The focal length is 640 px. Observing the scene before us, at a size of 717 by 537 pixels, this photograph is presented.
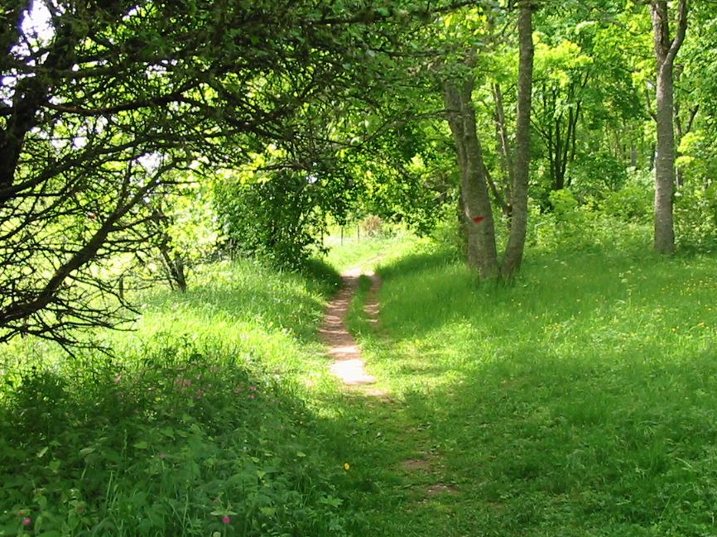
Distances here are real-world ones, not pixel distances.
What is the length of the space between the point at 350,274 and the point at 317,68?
21.6 meters

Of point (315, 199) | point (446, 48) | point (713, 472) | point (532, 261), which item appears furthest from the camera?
point (315, 199)

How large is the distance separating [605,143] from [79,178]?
39648 millimetres

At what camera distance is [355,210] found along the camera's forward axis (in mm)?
23178

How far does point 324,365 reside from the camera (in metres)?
9.88

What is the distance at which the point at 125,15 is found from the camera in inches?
164

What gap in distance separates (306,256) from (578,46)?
10223mm

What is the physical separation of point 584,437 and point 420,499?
163cm

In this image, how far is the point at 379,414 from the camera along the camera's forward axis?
24.8 ft

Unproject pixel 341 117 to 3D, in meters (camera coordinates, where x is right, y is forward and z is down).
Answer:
(-0.14, 5.46, -1.30)

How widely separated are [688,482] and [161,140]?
4605 mm

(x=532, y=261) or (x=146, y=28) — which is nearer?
(x=146, y=28)

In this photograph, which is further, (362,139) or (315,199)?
(315,199)

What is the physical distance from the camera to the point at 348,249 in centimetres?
3676

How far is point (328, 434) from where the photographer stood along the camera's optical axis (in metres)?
6.52

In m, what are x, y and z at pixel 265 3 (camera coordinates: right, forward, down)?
(-0.56, 3.85, -1.59)

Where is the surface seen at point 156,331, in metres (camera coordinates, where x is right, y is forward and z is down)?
(-2.94, 9.35, 0.92)

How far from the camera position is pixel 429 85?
19.1 feet

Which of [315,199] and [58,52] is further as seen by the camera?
[315,199]

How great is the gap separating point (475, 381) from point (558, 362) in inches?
41.8

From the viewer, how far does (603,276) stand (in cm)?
1208

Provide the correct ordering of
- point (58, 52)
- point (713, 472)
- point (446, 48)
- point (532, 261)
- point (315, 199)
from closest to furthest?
point (58, 52)
point (713, 472)
point (446, 48)
point (532, 261)
point (315, 199)

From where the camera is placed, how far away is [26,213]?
4574 millimetres
